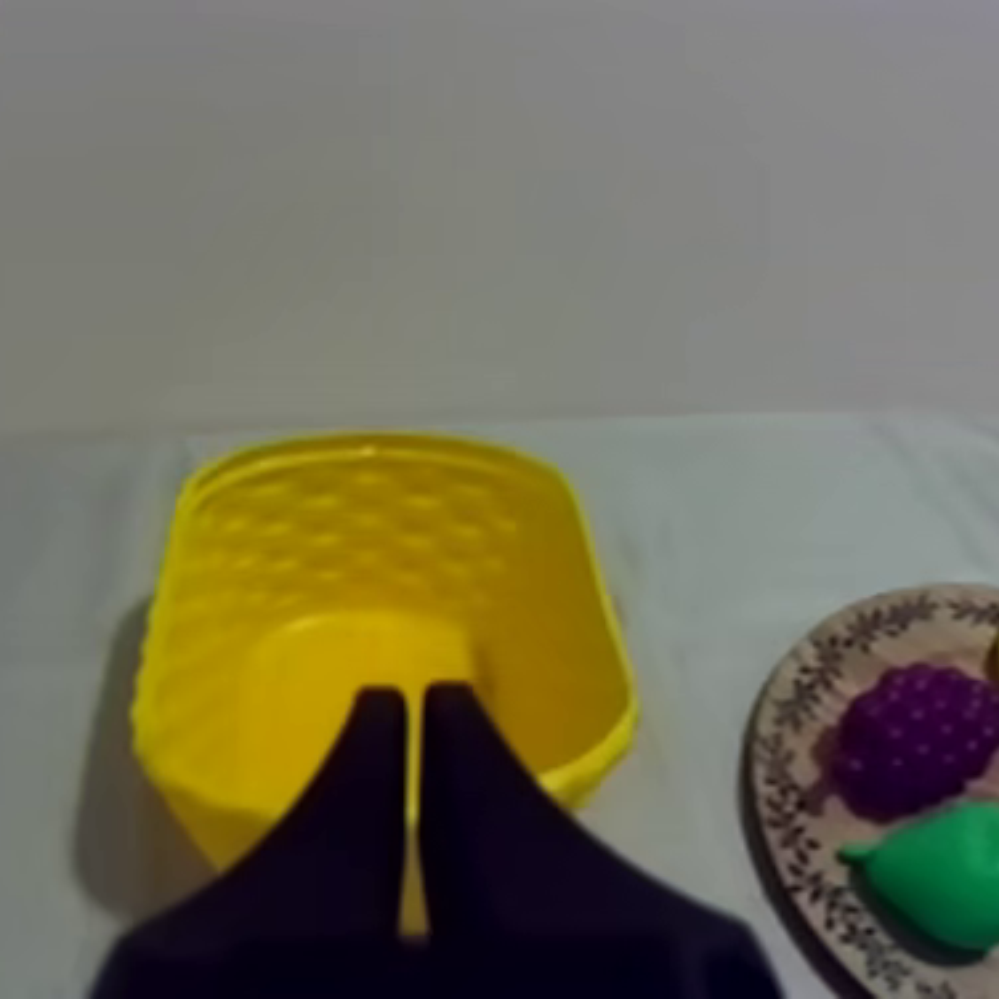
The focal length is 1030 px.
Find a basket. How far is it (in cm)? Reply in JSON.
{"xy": [373, 458], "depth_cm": 52.6}
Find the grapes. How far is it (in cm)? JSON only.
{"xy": [920, 729], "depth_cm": 43.8}
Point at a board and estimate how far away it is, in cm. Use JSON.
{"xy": [787, 771], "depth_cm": 47.4}
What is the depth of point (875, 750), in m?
0.443
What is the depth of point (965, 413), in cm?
76.1
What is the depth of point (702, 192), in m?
0.653
